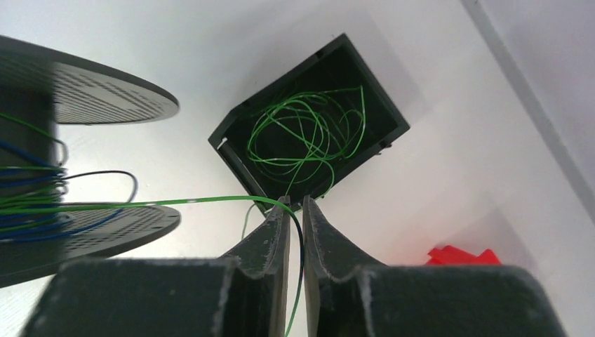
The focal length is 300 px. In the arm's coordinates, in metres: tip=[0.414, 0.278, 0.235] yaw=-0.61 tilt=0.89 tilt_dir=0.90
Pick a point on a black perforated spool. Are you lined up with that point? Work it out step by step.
Black perforated spool: pixel (31, 260)
Where the gripper would land if it went straight down: (283, 181)
Offset right in the picture ~ -0.088 m
Offset up in the picture ~ -0.012 m
Picture right, in the arm's axes = (cos(yaw), sin(yaw)) = (cos(-0.61), sin(-0.61)) = (0.820, -0.573)
Picture up, in the arm's axes = (-sin(yaw), cos(yaw)) = (0.573, 0.820)
Move = offset right * picture right + offset up * picture up = -0.088 * (0.820, -0.573) + (-0.012) * (0.573, 0.820) = (-0.079, 0.041) m
New position = tip + move = (0.414, 0.278) + (-0.079, 0.041) = (0.335, 0.319) m
Distance to move = sqrt((-0.079)**2 + 0.041**2) = 0.089 m
Lined up (within 0.02 m)? 0.089 >= 0.02, so no
